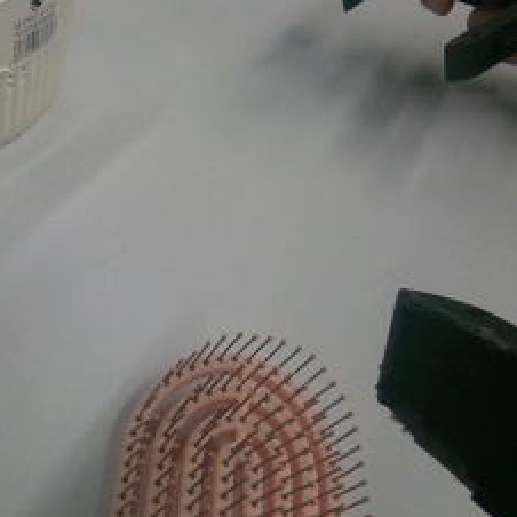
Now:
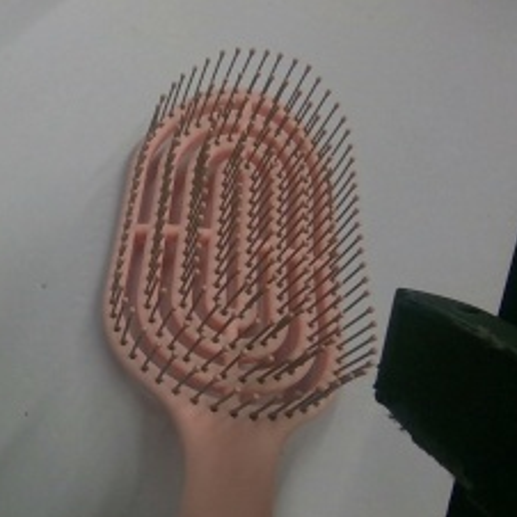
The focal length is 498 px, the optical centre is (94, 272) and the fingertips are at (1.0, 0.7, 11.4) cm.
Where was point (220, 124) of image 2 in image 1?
[220, 398]
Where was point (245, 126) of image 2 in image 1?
[246, 403]
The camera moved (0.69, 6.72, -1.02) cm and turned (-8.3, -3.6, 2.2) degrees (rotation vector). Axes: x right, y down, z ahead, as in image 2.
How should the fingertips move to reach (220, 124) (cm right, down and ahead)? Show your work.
In image 1: (220, 398)
Lens distortion: small
Without the rotation = (220, 398) rotated by (8.3, 3.6, -2.2) degrees = (254, 320)
Parallax in y = 320 − 124 = 196 px
Pixels from centre = 320 − 272 = 48 px
Depth = (focal length × move down − pixels from centre × move ahead) / parallax = (498 × 6.72 − 48 × (-1.02)) / 196 = (3346.56 − (-48.96)) / 196 = 3395.52 / 196 = 17.3 cm
Right of the camera = (x − centre x) × depth / focal length = (220 − 94) × 17.3 / 498 = 4.4 cm
Down from the camera = (y − centre y) × depth / focal length = (124 − 272) × 17.3 / 498 = -5.1 cm
From the fingertips = (right, down, depth) − fingertips = (4.4, -5.1, 17.3) − (1.0, 0.7, 11.4) = (3.4, -5.8, 5.9) cm
Between the fingers? no
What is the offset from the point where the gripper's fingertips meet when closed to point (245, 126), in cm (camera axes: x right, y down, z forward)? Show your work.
In image 1: (246, 403)
Lens distortion: small
Without the rotation = (246, 403) rotated by (8.3, 3.6, -2.2) degrees = (280, 324)
Parallax in y = 324 − 126 = 198 px
Pixels from centre = 324 − 272 = 52 px
Depth = (focal length × move down − pixels from centre × move ahead) / parallax = (498 × 6.72 − 52 × (-1.02)) / 198 = (3346.56 − (-53.04)) / 198 = 3399.6 / 198 = 17.2 cm
Right of the camera = (x − centre x) × depth / focal length = (245 − 94) × 17.2 / 498 = 5.2 cm
Down from the camera = (y − centre y) × depth / focal length = (126 − 272) × 17.2 / 498 = -5.0 cm
From the fingertips = (right, down, depth) − fingertips = (5.2, -5.0, 17.2) − (1.0, 0.7, 11.4) = (4.2, -5.7, 5.8) cm
Between the fingers? no
